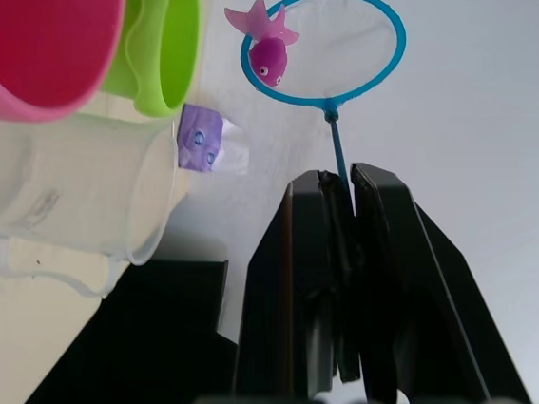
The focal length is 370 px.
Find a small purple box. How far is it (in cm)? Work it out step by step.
Position in the image: (201, 129)
Opposite edges: (193, 169), (205, 108)
Size in the image = sqrt((205 - 193)**2 + (169 - 108)**2) = 62 px
Real size ~ 10.9 cm
Depth = focal length * real size / size in the image = 370 * 10.9 / 62 = 65.0 cm
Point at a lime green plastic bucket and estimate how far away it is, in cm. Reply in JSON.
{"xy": [152, 72], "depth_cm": 25.0}
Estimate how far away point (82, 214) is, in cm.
22.7
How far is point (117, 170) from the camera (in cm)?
22.3
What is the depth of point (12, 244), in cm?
28.2
